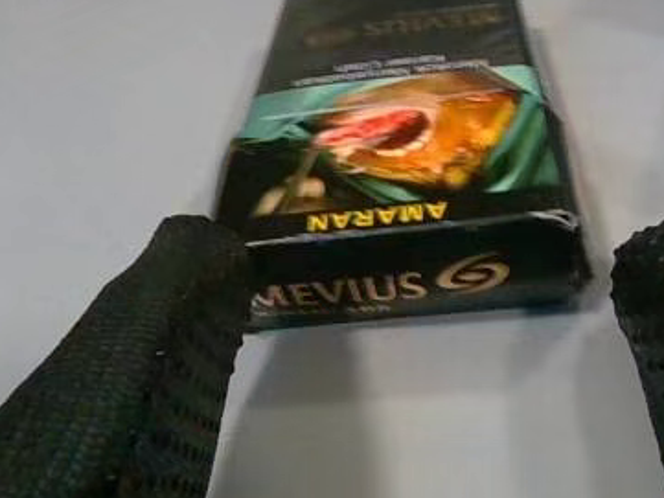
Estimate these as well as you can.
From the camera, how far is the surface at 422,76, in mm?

140

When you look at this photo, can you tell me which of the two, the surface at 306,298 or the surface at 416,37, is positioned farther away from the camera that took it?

surface at 416,37

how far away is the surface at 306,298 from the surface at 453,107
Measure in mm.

42

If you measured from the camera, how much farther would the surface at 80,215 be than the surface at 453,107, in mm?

30

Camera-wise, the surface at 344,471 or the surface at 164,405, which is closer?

surface at 164,405

